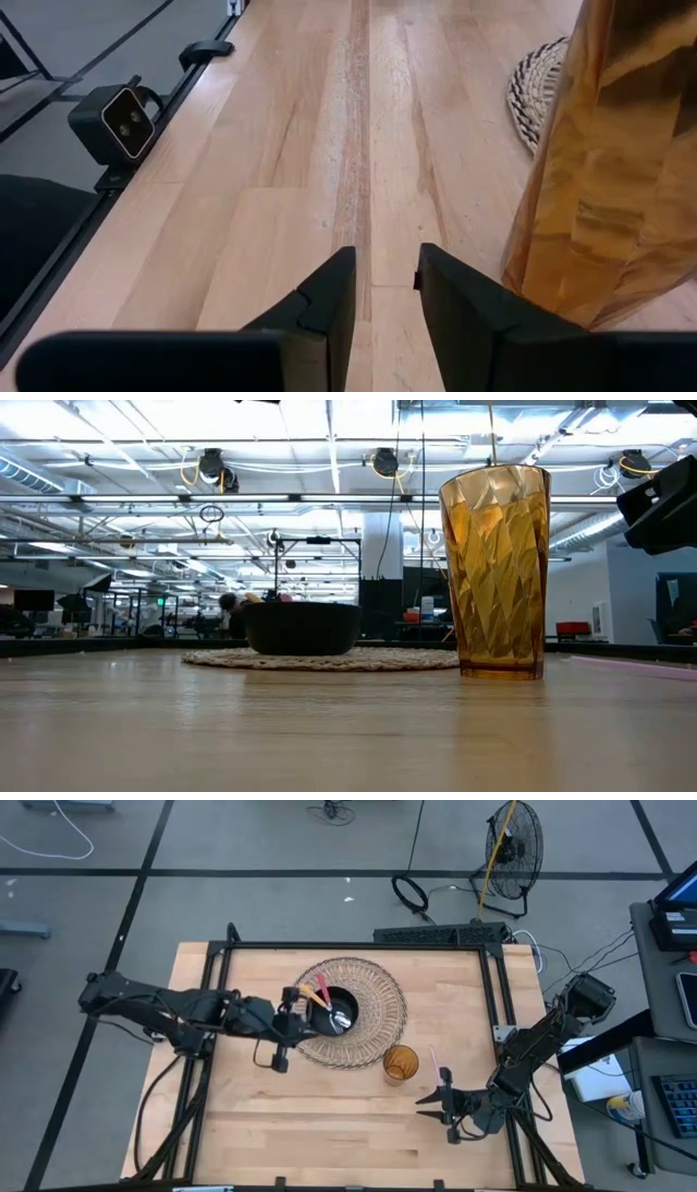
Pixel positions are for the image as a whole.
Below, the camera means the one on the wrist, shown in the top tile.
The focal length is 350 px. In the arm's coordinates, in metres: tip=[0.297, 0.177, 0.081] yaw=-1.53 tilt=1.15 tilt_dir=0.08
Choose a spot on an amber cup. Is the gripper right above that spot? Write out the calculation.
Amber cup: pixel (621, 163)
Going straight down, the gripper lands at: (387, 362)
Offset right in the image ~ 0.081 m
Offset up in the image ~ 0.027 m
Image right, in the arm's axes = (cos(yaw), sin(yaw)) = (cos(-1.53), sin(-1.53)) = (0.041, -0.999)
Image up, in the arm's axes = (-sin(yaw), cos(yaw)) = (0.999, 0.041)
Move = offset right * image right + offset up * image up = 0.081 * (0.041, -0.999) + 0.027 * (0.999, 0.041) = (0.030, -0.080) m
Goal = tip + move = (0.297, 0.177) + (0.030, -0.080) = (0.327, 0.097) m
Length of the move = sqrt(0.030**2 + (-0.080)**2) = 0.085 m
Lined up (within 0.02 m)? 0.085 >= 0.02, so no
